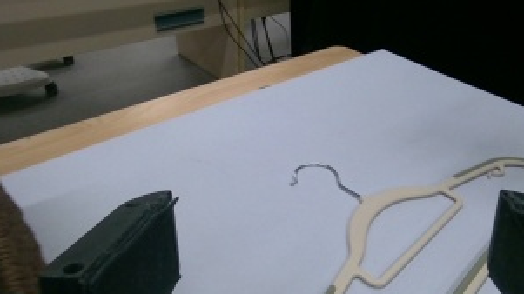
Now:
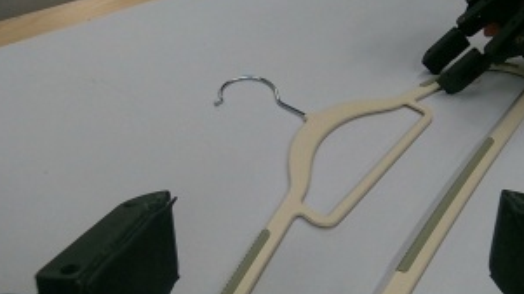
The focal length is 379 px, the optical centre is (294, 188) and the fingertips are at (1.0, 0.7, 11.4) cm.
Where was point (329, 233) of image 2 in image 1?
[380, 292]
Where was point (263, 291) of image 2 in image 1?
out of view
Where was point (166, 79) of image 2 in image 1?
[253, 162]
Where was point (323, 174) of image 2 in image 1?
[375, 245]
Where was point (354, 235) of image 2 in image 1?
out of view
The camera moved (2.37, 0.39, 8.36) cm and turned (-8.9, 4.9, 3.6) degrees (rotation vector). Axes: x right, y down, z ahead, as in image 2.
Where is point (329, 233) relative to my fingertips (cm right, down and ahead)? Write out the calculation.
Same point in image 1: (380, 292)
Lens distortion: small
Corrected for the turn = (380, 292) rotated by (8.9, -4.9, -3.6) degrees = (349, 225)
Parallax in x = 349 − 329 = 20 px
Pixels from centre = 349 − 294 = 55 px
Depth = (focal length × move right − pixels from centre × move ahead) ÷ parallax = (379 × 2.37 − 55 × 8.36) ÷ 20 = (898.23 − 459.8) ÷ 20 = 438.43 ÷ 20 = 21.9 cm
Right of the camera = (x − centre x) × depth ÷ focal length = (329 − 294) × 21.9 ÷ 379 = 2.0 cm
Down from the camera = (y − centre y) × depth ÷ focal length = (233 − 188) × 21.9 ÷ 379 = 2.6 cm
Offset = (right, down, depth) − fingertips = (2.0, 2.6, 21.9) − (1.0, 0.7, 11.4) = (1.0, 1.9, 10.5) cm
Between the fingers? no
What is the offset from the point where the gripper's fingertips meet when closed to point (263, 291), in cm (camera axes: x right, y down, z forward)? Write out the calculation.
Same point in image 1: out of view, so can't triangulate
Depth ≈ 19.6 cm
Right of the camera = (x − centre x) × depth ÷ focal length = (263 − 294) × 19.6 ÷ 379 = -1.6 cm
Down from the camera = (y − centre y) × depth ÷ focal length = (291 − 188) × 19.6 ÷ 379 = 5.3 cm
Offset = (right, down, depth) − fingertips = (-1.6, 5.3, 19.6) − (1.0, 0.7, 11.4) = (-2.6, 4.6, 8.2) cm
Between the fingers? no
